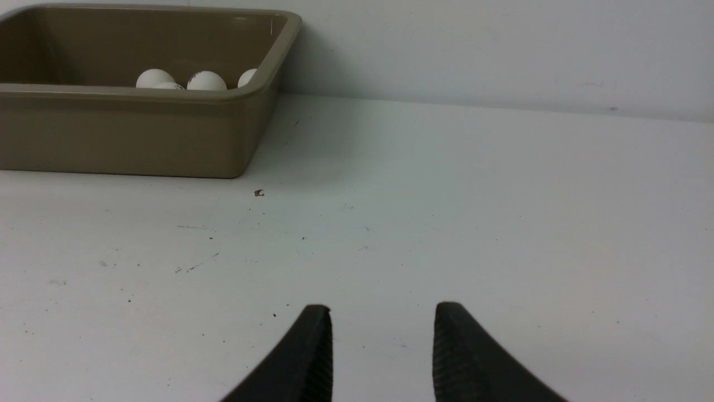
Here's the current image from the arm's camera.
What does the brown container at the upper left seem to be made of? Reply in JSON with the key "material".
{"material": "plastic"}
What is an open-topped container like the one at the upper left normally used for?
Holding or storing items
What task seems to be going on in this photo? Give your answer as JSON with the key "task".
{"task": "picking up white balls from a bin with a gripper"}
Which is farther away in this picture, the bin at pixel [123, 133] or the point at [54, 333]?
the bin at pixel [123, 133]
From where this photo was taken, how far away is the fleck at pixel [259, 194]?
roughly 42.5 centimeters
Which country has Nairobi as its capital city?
Kenya
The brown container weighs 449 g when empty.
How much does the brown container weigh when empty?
449 g
